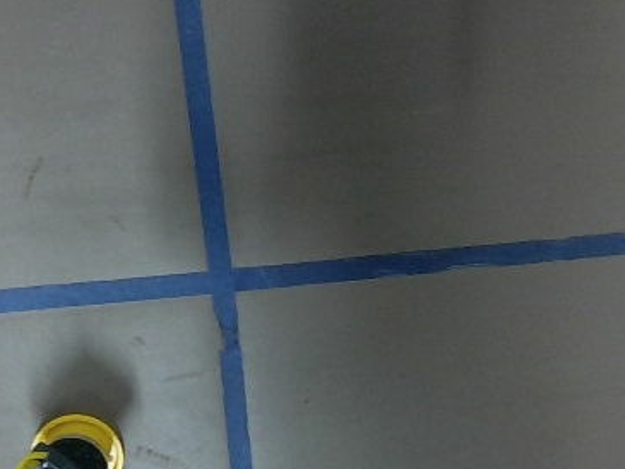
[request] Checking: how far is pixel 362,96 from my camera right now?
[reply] approx. 0.325 meters
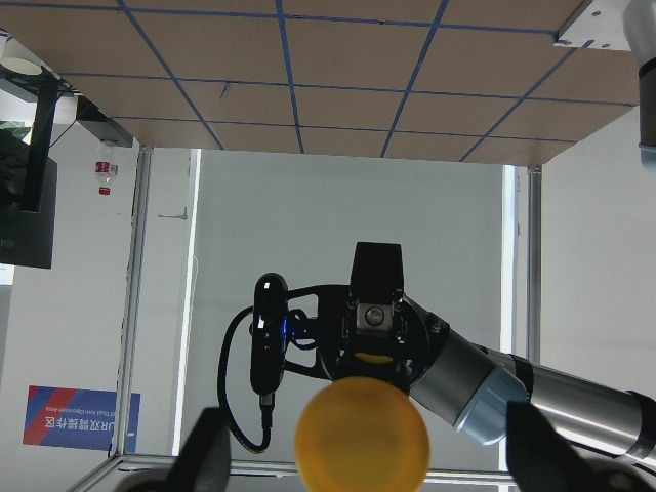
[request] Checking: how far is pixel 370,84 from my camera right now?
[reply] approx. 0.954 meters
